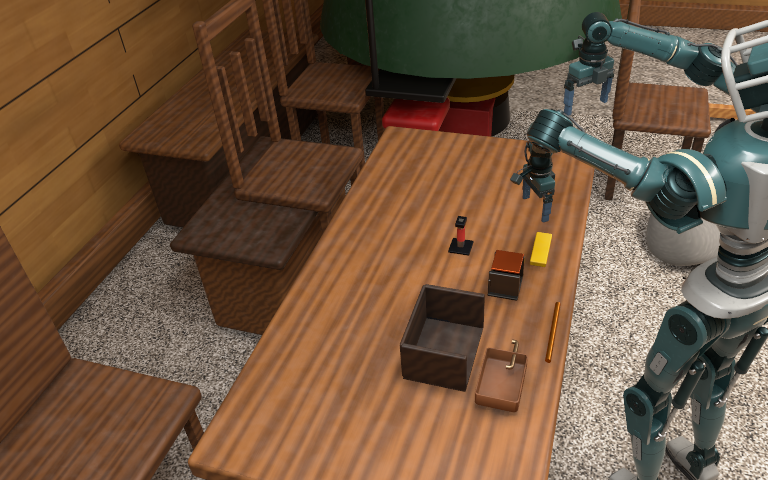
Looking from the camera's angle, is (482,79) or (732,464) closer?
(732,464)

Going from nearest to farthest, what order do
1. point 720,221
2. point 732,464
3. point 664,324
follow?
1. point 720,221
2. point 664,324
3. point 732,464

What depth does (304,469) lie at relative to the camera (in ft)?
5.336

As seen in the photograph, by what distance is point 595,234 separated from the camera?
3.394 meters

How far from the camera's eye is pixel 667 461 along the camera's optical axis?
2.420 metres

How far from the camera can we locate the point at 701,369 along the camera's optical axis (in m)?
1.797

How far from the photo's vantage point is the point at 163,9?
382.5 centimetres

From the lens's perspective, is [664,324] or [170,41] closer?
[664,324]

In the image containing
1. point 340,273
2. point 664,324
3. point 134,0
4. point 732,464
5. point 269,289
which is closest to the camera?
point 664,324

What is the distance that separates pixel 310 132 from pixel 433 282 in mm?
2477

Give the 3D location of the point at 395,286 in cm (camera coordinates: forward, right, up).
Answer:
(209.0, 3.5, -14.3)

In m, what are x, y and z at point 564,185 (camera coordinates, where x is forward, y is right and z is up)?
(2.431, 0.644, 0.194)

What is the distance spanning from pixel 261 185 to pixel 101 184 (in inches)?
45.45

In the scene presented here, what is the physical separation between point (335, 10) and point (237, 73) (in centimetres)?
104.0

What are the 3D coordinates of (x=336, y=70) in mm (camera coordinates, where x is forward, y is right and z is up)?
(3697, -258, 919)

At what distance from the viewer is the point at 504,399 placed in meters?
1.728

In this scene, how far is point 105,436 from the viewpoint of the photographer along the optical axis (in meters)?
2.014

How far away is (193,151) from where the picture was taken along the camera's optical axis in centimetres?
320.9

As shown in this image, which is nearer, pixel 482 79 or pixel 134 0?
pixel 134 0

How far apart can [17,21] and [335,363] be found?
2.171 meters

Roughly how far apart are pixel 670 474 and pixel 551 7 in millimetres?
2090

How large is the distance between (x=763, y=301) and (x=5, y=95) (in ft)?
9.589

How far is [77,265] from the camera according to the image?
319.9cm
